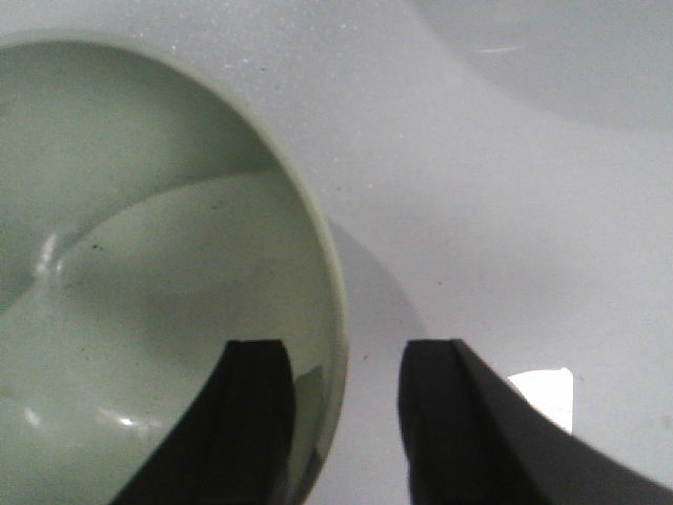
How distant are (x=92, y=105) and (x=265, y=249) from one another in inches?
2.62

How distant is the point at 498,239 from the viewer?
0.533ft

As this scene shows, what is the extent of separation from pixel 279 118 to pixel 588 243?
4.12 inches

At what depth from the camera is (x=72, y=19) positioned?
7.05 inches

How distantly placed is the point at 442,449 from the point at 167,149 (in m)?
0.125

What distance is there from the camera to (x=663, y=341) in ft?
0.515

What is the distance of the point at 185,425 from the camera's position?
0.276 ft

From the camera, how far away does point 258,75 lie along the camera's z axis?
0.561 ft

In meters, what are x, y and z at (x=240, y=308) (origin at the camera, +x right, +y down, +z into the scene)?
(-0.030, 0.022, 0.169)

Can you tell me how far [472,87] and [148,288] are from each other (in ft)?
0.404

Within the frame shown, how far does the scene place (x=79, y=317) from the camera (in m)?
0.176

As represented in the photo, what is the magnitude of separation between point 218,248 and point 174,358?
0.129 feet

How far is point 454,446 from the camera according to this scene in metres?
0.080

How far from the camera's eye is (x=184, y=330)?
0.563 feet

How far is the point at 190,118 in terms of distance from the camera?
6.40 inches

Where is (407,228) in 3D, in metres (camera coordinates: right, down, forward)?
(0.024, -0.004, 0.166)

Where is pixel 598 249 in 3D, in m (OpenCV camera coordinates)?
(0.081, 0.003, 0.159)
